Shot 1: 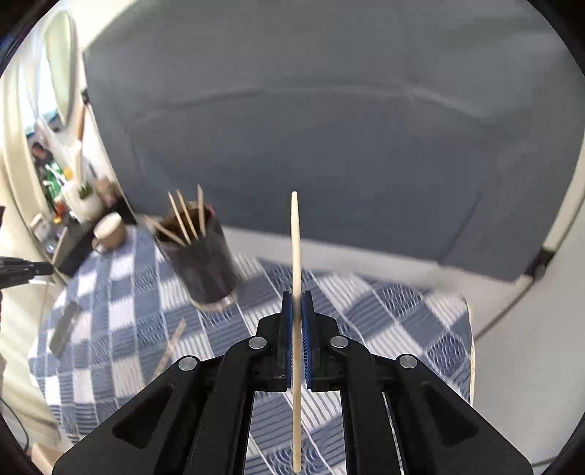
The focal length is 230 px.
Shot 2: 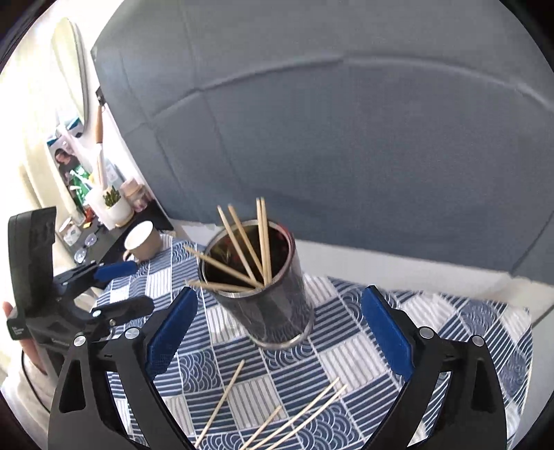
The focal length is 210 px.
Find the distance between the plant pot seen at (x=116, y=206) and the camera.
507 millimeters
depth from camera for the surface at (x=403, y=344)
63 millimeters
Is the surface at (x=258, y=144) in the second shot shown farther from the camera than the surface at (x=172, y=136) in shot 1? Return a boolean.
False
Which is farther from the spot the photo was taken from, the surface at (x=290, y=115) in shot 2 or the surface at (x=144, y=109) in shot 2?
The surface at (x=144, y=109) in shot 2
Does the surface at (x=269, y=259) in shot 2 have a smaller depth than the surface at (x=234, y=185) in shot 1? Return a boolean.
True
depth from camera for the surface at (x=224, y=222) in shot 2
243 millimeters
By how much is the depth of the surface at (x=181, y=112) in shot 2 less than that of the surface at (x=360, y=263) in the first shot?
147 millimeters
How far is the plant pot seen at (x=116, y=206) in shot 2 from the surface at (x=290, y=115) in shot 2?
572 millimeters
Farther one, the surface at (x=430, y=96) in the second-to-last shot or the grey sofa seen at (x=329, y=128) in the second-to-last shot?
The grey sofa seen at (x=329, y=128) in the second-to-last shot
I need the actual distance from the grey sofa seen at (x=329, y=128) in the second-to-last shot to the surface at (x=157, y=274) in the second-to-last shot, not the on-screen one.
457 millimeters
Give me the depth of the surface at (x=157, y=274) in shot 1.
441 millimeters
